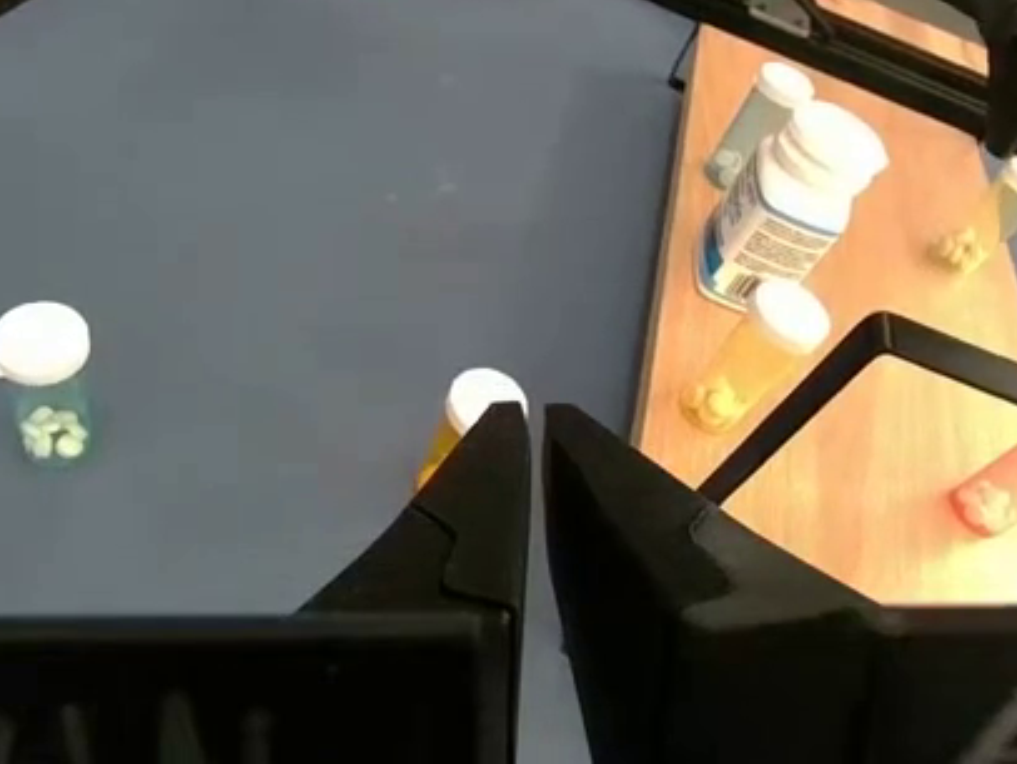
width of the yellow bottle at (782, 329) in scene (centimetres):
2.3
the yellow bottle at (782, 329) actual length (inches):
2.5
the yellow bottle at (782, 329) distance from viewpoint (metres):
0.264
